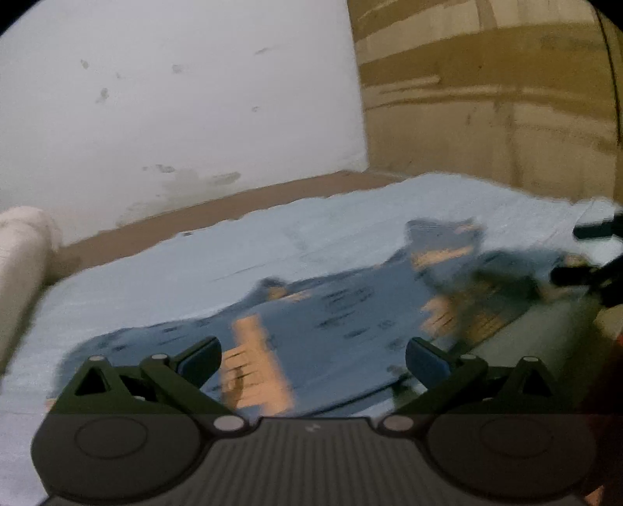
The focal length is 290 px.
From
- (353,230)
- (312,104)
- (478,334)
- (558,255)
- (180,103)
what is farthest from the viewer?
(312,104)

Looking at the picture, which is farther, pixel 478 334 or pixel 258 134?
pixel 258 134

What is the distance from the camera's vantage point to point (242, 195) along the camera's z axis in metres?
1.317

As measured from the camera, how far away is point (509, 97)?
0.654 meters

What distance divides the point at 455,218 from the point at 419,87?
88.3 centimetres

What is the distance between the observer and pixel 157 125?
3.725 feet

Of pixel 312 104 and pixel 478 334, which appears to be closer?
pixel 478 334

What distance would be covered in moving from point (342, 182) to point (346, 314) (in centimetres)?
109.6

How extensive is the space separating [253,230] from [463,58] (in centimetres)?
98.2

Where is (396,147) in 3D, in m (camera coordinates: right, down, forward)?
(0.409, -0.622, 1.324)

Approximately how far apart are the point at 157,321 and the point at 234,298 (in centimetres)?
10.6

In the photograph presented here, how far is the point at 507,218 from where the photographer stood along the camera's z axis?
476 mm

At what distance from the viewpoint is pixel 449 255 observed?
31.5 cm

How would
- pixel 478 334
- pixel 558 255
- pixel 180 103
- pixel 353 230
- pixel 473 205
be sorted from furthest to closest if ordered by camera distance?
1. pixel 180 103
2. pixel 473 205
3. pixel 353 230
4. pixel 558 255
5. pixel 478 334

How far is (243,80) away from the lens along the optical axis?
3.945 ft

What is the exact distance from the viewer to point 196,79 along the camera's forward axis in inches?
43.94

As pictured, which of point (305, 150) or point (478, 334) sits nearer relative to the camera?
point (478, 334)

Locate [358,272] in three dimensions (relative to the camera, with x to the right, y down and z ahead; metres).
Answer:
(0.049, 0.001, 0.329)

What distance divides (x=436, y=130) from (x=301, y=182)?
69.4cm

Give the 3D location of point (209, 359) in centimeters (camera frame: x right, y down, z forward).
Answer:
(-4.6, 3.9, 11.8)

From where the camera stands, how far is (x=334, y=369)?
0.208 metres

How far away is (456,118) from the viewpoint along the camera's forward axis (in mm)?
908

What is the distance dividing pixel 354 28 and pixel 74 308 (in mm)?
1803
